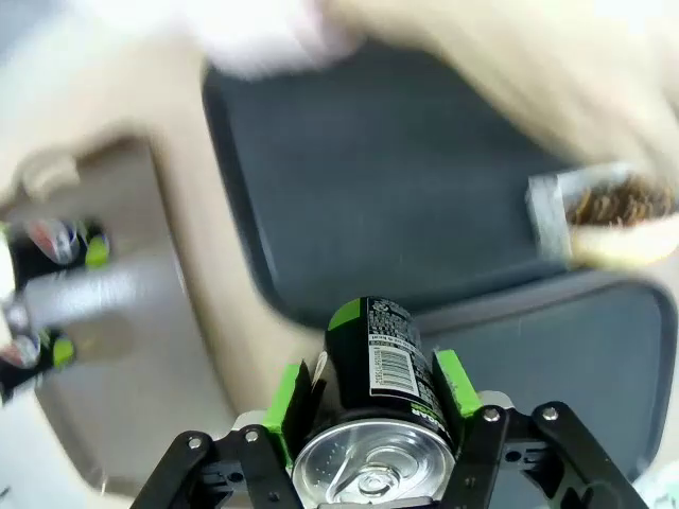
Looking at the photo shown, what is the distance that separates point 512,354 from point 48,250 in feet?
1.234

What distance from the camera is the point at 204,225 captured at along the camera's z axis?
10.60 inches

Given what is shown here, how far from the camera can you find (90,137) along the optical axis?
0.850 feet

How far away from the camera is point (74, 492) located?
1.144 ft

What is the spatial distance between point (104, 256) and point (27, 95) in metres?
0.184

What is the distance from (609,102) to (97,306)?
47.3 centimetres

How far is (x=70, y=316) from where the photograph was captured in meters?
0.289

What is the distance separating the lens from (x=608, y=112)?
9.84 inches

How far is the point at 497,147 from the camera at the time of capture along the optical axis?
0.257 metres

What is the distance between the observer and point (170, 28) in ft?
0.811

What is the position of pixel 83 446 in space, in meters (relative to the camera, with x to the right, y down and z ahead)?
(-0.268, 0.199, 0.321)

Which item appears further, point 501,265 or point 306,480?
point 501,265

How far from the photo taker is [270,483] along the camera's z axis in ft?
0.272

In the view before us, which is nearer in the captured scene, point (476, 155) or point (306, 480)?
point (306, 480)

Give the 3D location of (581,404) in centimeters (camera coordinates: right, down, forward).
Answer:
(24.2, 13.7, 30.0)

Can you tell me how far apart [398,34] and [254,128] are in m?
0.125

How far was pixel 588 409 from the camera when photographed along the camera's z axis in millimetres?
301

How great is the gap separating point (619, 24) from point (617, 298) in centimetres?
24.7

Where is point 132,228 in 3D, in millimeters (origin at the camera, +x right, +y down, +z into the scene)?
(-156, -27, 273)

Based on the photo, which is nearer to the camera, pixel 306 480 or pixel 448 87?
pixel 306 480

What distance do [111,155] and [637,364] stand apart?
513mm
